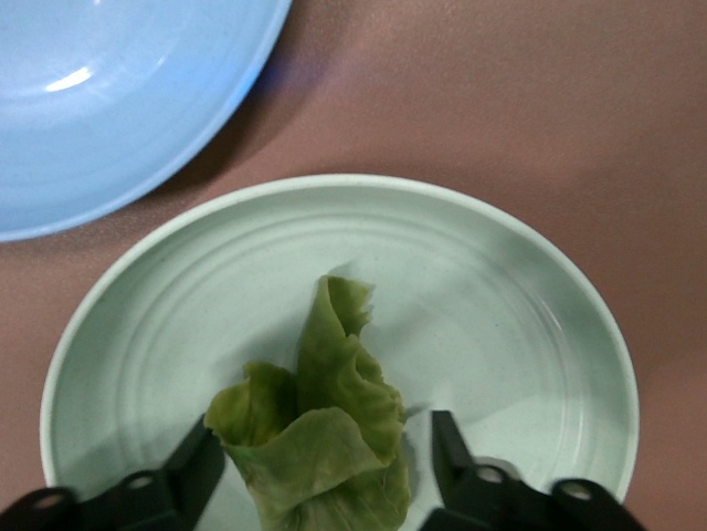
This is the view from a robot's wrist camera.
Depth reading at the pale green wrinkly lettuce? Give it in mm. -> Approximately 126mm.
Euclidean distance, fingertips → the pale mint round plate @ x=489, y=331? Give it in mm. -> Approximately 70mm.
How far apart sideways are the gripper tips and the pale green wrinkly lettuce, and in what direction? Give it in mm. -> 3mm left.
